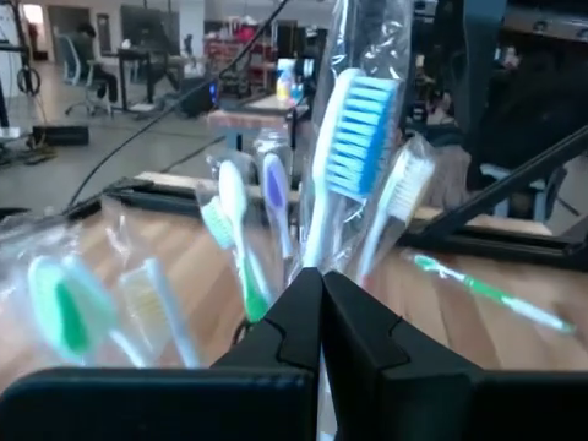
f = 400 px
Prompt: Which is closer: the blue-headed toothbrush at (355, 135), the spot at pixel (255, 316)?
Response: the blue-headed toothbrush at (355, 135)

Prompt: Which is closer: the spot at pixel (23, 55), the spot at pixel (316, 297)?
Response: the spot at pixel (316, 297)

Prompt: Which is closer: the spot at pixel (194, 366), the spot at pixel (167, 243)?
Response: the spot at pixel (194, 366)

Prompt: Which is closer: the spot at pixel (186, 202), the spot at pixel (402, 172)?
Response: the spot at pixel (402, 172)

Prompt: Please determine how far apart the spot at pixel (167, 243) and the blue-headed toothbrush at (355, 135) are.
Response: 17.3 inches

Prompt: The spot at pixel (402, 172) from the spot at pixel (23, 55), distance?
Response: 190.2 inches

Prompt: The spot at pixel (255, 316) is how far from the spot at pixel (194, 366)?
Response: 3.0 inches

